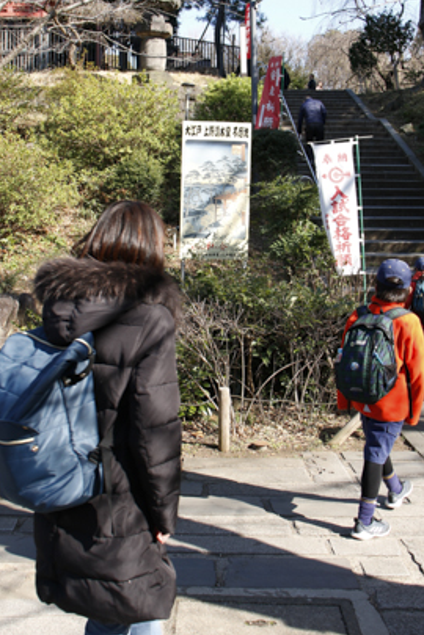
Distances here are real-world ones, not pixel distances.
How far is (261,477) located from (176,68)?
23.8 metres

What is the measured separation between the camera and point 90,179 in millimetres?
11179

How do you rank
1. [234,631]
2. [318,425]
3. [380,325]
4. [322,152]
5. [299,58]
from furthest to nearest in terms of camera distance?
[299,58], [322,152], [318,425], [380,325], [234,631]

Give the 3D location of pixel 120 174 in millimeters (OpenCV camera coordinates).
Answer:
(-1604, -2497, 11247)

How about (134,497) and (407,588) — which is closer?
(134,497)

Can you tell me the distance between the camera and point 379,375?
3.49 metres

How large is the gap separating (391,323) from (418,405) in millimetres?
477

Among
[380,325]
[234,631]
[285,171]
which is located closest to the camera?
[234,631]

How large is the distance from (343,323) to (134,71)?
17.3 metres

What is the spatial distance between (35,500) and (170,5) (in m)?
19.1

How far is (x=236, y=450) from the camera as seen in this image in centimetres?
509

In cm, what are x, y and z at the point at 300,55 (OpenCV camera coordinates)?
(599, -1768, 4323)

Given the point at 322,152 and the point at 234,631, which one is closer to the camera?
the point at 234,631

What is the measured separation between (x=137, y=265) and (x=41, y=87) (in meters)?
13.1

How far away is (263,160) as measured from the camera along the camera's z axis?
41.6 feet

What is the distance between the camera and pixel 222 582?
3.27 metres

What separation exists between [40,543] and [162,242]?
3.24 feet

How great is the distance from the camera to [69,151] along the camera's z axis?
11.7 meters

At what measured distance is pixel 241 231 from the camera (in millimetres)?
7378

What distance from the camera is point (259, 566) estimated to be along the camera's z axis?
3.43 metres

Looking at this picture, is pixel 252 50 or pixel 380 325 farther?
pixel 252 50

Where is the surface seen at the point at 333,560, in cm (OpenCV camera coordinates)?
(62, 125, 351)

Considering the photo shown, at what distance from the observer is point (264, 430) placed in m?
5.39
